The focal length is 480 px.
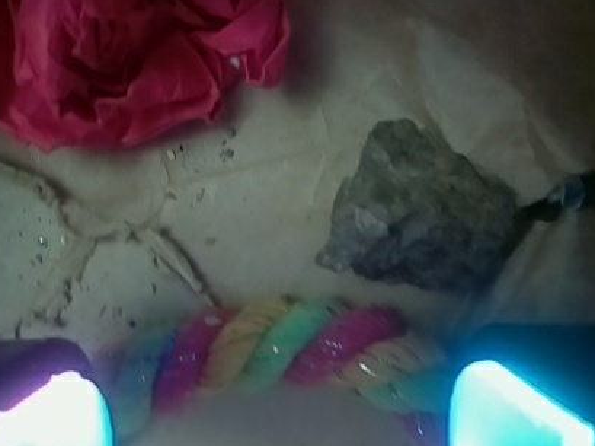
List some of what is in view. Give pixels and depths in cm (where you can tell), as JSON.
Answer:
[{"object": "rock", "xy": [424, 212], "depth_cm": 8.8}, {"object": "striped rope toy", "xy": [287, 349]}]

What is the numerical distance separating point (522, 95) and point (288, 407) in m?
0.084

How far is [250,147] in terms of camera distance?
0.368ft

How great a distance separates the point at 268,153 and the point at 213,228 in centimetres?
2.2

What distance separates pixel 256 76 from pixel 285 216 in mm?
33

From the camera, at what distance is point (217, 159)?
111 millimetres

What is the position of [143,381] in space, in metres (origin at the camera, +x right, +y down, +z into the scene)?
(-0.031, 0.032, 0.095)

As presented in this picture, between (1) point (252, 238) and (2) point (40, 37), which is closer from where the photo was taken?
(2) point (40, 37)

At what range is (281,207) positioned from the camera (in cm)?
11.1

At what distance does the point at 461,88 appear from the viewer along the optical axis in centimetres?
10.4

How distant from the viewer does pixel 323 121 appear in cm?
11.4

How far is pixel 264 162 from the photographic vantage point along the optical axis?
0.368 ft

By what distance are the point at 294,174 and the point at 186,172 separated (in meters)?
0.025

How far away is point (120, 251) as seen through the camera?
10.7 cm

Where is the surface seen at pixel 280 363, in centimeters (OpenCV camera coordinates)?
(-0.3, 2.8, 9.6)

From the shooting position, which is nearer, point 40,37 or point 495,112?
point 40,37

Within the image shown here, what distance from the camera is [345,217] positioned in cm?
8.8
